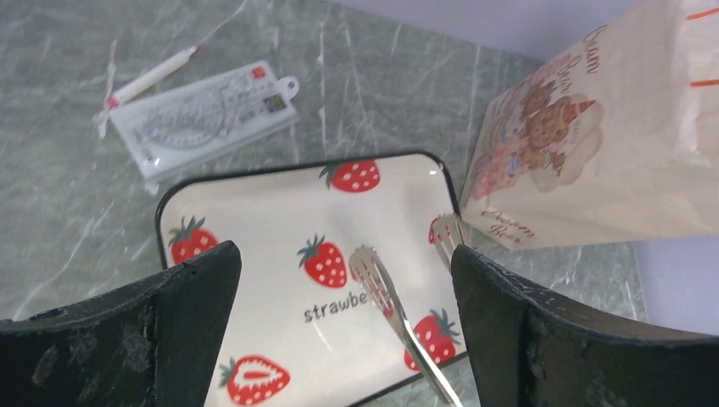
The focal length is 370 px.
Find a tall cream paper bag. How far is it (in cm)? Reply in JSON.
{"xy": [595, 167], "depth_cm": 33.9}
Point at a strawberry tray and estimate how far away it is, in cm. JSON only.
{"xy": [313, 352], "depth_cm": 38.8}
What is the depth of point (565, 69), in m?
0.420
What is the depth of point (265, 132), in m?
0.415
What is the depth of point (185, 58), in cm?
38.7
